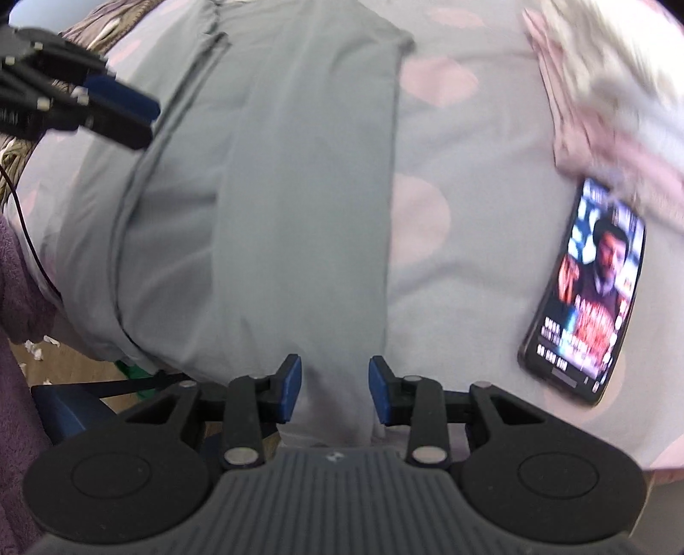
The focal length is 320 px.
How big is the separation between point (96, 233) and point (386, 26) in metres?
0.361

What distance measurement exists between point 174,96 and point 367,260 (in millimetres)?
273

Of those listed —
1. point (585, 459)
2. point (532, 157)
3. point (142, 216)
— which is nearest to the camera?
point (585, 459)

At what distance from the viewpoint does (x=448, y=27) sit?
24.7 centimetres

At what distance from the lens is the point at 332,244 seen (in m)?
0.200

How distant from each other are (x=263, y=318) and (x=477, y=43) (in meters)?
0.335

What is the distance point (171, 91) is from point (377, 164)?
9.58 inches

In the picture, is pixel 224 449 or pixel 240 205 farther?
pixel 240 205

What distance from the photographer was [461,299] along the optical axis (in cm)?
18.2

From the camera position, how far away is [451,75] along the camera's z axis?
225 mm

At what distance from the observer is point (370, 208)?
20.3 centimetres

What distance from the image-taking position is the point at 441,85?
223mm

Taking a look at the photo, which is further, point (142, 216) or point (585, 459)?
point (142, 216)

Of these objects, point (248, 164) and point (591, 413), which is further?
point (248, 164)

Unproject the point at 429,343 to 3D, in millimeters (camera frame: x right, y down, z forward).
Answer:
(54, 32, 179)

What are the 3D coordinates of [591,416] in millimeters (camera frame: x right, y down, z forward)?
(171, 87, 151)

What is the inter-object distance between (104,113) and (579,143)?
0.979ft

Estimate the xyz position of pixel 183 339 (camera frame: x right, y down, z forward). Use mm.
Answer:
(-109, 36, 206)

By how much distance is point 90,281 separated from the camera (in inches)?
8.87

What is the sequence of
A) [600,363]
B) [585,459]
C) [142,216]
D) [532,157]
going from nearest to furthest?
[585,459]
[600,363]
[532,157]
[142,216]

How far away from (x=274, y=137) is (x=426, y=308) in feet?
0.564

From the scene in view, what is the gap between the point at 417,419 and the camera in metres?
0.070

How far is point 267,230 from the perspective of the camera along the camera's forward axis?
20.5 centimetres
